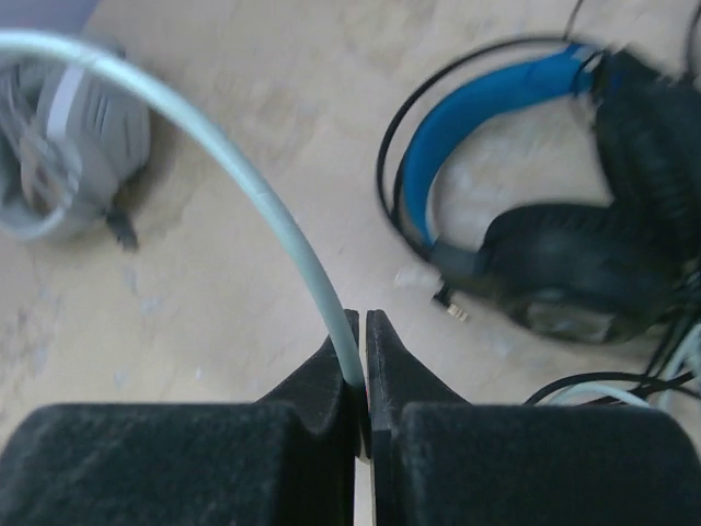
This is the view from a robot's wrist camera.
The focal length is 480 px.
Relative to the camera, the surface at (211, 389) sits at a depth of 39 cm.
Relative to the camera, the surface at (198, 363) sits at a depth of 40 cm.
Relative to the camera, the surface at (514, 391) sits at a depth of 31 cm.
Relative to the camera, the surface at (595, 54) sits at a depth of 30 cm.
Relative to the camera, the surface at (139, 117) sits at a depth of 46 cm.
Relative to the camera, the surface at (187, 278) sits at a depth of 43 cm.
